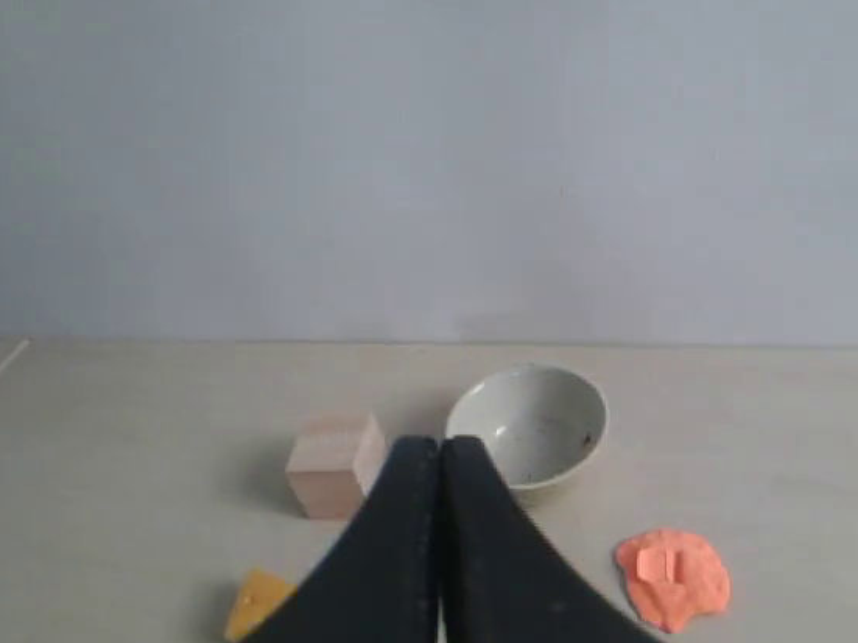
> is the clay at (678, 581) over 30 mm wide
yes
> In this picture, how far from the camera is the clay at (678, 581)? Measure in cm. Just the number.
51.0
